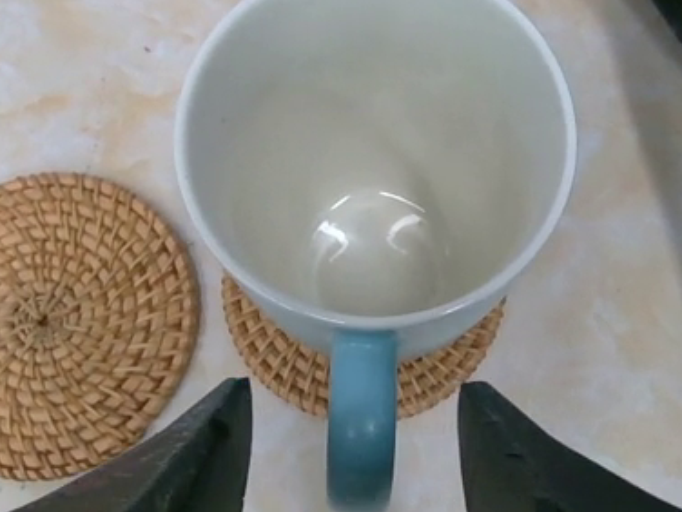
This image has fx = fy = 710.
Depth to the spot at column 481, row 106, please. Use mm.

176

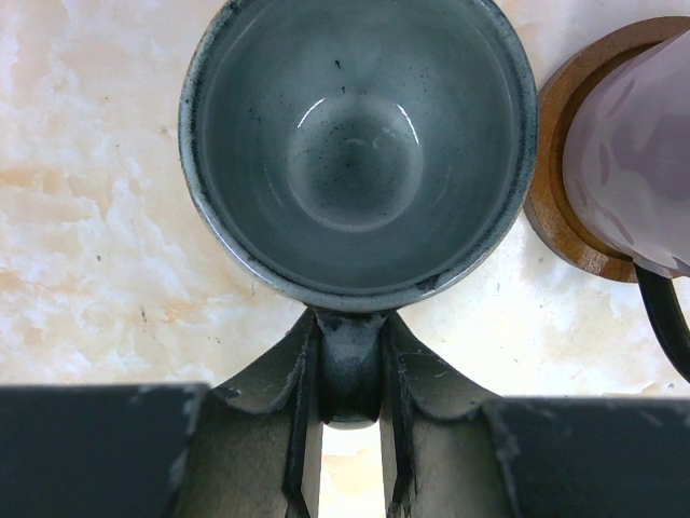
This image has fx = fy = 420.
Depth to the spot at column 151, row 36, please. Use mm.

180

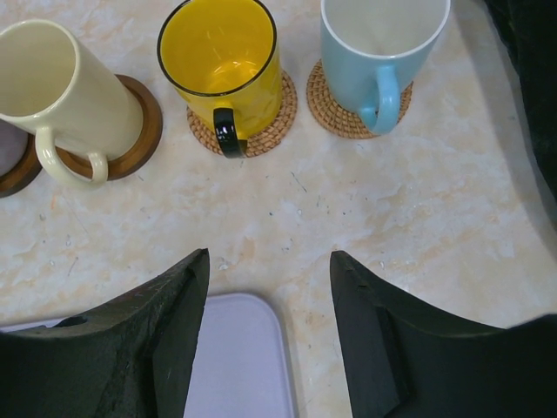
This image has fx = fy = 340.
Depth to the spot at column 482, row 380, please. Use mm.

48

